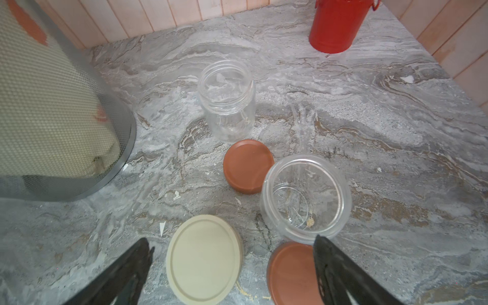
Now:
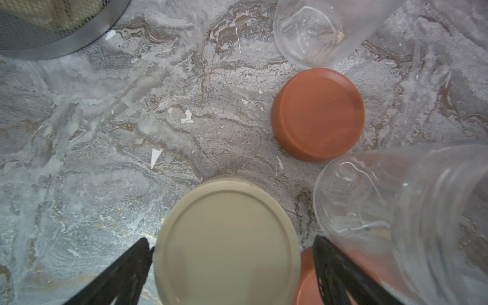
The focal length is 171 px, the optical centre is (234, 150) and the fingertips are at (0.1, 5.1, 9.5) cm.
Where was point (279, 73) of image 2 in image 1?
[222, 150]
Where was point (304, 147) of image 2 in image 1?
[244, 186]
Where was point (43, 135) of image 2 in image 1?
[93, 241]
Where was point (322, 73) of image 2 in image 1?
[241, 143]
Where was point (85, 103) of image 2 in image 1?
[115, 211]
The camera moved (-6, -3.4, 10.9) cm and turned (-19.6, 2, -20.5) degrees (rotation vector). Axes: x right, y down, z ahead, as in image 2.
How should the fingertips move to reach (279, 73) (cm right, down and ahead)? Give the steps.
In image 1: (222, 150)
Lens distortion: small
Without the rotation = (222, 150) rotated by (19.6, -2, 20.5) degrees = (227, 85)
Parallax in x = 227 - 279 = -52 px
Pixels from centre = 227 - 234 = -7 px
Depth = (focal length × move right - pixels from centre × move ahead) / parallax = (171 × (-6) - (-7) × 10.9) / (-52) = (-1026 - (-76.3)) / (-52) = -949.7 / (-52) = 18.3 cm
Right of the camera ≈ 4.9 cm
Down from the camera ≈ -7.8 cm
Offset = (right, down, depth) - fingertips = (4.9, -7.8, 18.3) - (0.1, 5.1, 9.5) = (4.8, -12.9, 8.8) cm
If I closed now, would that point be between the fingertips? no
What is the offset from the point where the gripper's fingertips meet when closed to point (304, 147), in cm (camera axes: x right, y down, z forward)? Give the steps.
In image 1: (244, 186)
Lens distortion: small
Without the rotation = (244, 186) rotated by (19.6, -2, 20.5) degrees = (235, 128)
Parallax in x = 235 - 304 = -69 px
Pixels from centre = 235 - 234 = 1 px
Depth = (focal length × move right - pixels from centre × move ahead) / parallax = (171 × (-6) - 1 × 10.9) / (-69) = (-1026 - 10.9) / (-69) = -1036.9 / (-69) = 15.0 cm
Right of the camera = (x - centre x) × depth / focal length = (304 - 234) × 15.0 / 171 = 6.1 cm
Down from the camera = (y - centre y) × depth / focal length = (147 - 150) × 15.0 / 171 = -0.3 cm
Offset = (right, down, depth) - fingertips = (6.1, -0.3, 15.0) - (0.1, 5.1, 9.5) = (6.0, -5.4, 5.5) cm
If I closed now, would that point be between the fingertips? no
